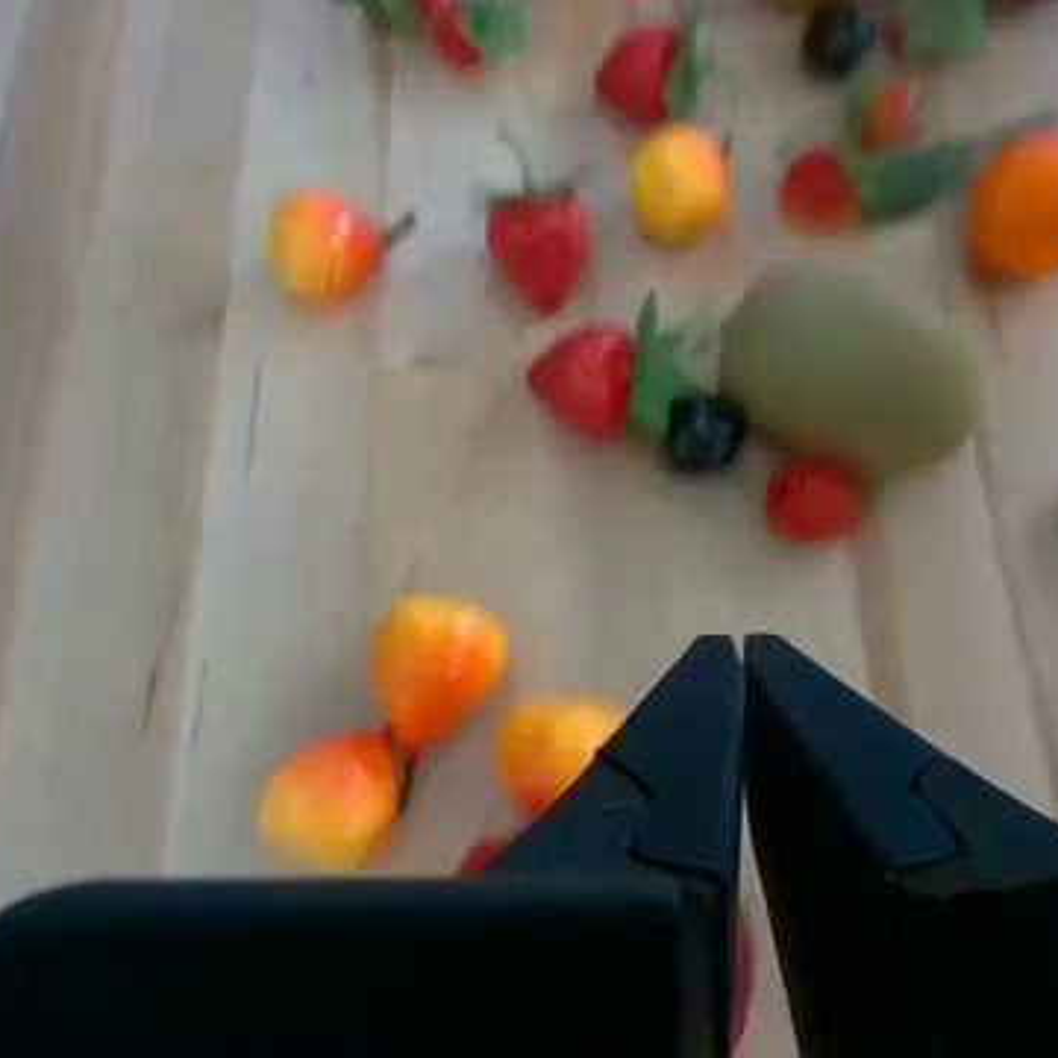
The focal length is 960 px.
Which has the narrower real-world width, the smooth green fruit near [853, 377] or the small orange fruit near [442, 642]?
the small orange fruit
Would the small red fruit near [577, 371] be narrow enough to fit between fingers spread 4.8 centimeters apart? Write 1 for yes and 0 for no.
1
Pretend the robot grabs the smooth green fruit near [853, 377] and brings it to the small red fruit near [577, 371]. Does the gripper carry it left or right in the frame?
left
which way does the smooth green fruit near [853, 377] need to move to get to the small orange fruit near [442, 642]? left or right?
left
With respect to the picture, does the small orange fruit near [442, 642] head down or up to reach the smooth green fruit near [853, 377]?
up
